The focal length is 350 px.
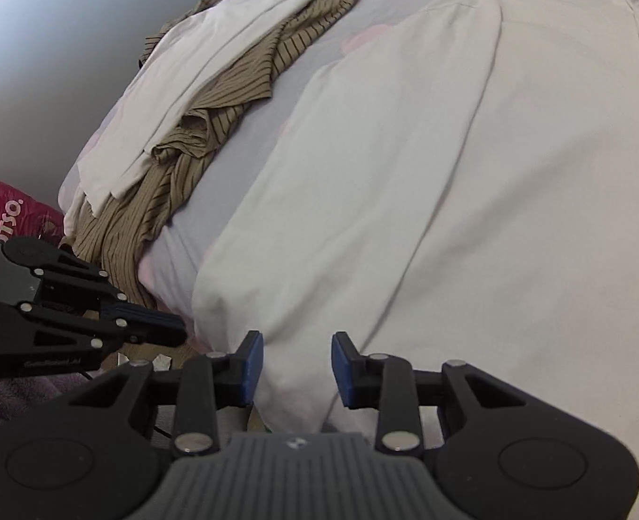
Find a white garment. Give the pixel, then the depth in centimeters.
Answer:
(470, 174), 23.6 centimeters

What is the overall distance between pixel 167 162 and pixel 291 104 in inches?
6.59

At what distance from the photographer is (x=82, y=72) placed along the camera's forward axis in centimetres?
117.1

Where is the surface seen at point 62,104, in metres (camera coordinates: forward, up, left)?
(1.154, 0.695, 1.131)

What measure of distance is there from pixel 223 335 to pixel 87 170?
1.674 feet

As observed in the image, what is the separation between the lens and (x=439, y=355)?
0.19 meters

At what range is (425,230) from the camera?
0.763 ft

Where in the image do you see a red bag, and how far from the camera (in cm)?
[12, 216], 94.3 cm

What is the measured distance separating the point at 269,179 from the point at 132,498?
30.6 centimetres

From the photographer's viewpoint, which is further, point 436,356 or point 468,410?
point 436,356

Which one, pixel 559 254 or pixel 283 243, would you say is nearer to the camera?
pixel 559 254

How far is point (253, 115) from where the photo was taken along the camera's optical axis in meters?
0.39

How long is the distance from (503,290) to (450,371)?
0.13m

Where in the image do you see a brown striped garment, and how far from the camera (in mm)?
[229, 94], 385 mm

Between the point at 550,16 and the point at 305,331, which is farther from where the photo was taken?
the point at 550,16

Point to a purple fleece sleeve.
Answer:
(22,391)

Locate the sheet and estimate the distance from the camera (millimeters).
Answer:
(248, 136), 372 millimeters

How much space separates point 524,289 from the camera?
7.36 inches

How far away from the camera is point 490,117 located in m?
0.25

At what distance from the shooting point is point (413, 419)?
0.214 feet

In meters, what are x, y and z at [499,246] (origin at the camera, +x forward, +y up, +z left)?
(0.205, 0.009, -0.115)

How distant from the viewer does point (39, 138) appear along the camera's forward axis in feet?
3.67
